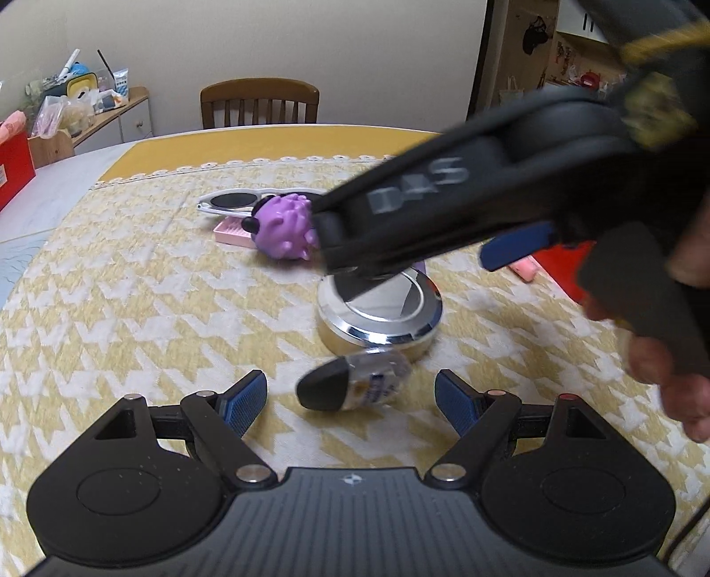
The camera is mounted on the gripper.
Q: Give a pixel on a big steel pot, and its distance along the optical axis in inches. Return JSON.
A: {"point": null, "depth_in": null}
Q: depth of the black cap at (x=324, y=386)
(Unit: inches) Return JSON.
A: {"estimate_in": 5.1}
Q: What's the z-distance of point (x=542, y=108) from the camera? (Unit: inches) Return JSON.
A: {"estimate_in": 2.2}
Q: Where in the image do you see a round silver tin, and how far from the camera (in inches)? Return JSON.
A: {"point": [379, 310], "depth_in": 7.4}
